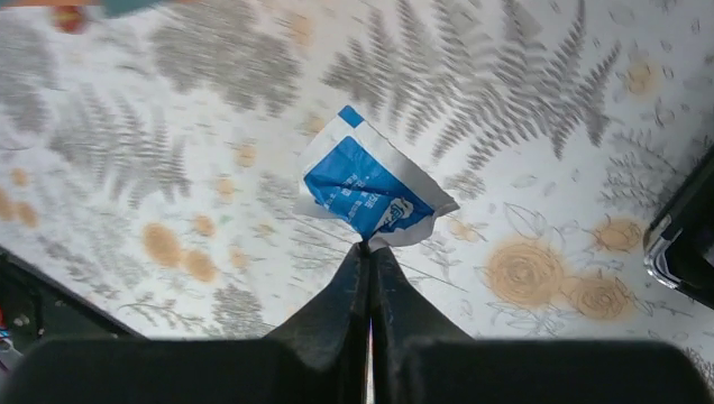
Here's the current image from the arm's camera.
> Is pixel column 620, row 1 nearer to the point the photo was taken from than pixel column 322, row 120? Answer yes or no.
yes
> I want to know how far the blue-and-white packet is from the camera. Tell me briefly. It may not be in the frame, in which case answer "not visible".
Close to 13.8 centimeters.
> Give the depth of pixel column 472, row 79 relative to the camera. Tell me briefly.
Around 25.3 centimeters.
